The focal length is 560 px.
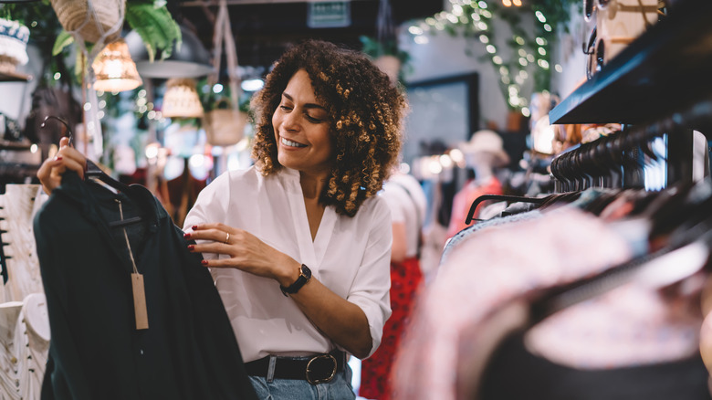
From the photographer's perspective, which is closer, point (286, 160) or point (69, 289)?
point (69, 289)

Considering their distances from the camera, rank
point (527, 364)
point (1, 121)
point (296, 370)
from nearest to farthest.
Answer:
point (527, 364) → point (296, 370) → point (1, 121)

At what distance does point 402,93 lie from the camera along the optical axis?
1.96 m

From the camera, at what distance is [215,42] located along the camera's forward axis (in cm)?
425

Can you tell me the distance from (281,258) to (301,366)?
316mm

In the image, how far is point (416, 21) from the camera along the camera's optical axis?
27.4ft

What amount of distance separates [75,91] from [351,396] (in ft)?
17.1

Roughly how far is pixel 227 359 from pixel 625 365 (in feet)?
3.41

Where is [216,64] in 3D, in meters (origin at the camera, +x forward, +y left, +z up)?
(4.25, 1.06, 1.03)

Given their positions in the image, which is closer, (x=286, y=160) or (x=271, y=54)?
(x=286, y=160)

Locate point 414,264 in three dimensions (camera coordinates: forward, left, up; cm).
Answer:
(365, -39, -42)

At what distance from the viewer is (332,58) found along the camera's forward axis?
1708 millimetres

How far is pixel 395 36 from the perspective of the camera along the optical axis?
24.9 ft

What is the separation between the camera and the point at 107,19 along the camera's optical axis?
206 centimetres

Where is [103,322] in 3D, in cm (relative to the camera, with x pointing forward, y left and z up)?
(119, 54, -26)

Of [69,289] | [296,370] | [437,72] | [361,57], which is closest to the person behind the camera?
[69,289]

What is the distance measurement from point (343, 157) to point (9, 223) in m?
1.06

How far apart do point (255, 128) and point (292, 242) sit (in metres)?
0.48

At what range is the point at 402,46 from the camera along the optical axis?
8875mm

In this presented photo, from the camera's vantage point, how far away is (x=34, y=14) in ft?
11.1

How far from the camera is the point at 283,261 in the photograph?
4.70 ft

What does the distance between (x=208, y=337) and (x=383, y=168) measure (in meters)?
0.77

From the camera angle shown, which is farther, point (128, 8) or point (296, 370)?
point (128, 8)
